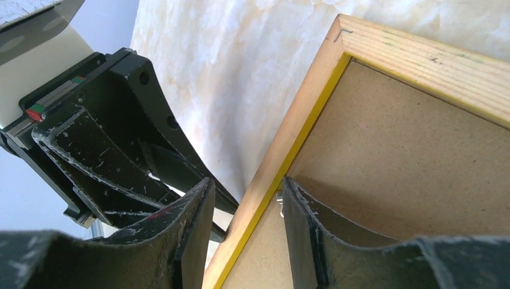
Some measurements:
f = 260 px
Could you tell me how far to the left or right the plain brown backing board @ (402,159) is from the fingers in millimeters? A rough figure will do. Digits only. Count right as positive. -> 65
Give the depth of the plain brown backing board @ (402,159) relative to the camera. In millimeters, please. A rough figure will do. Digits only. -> 107
